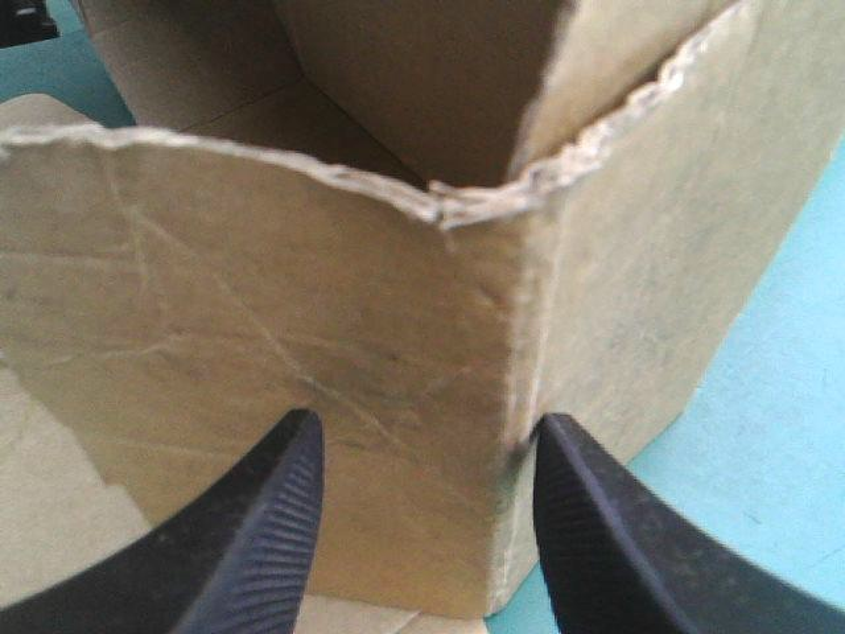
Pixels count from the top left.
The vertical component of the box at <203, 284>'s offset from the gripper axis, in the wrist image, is 0.038 meters up.
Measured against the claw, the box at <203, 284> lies left.
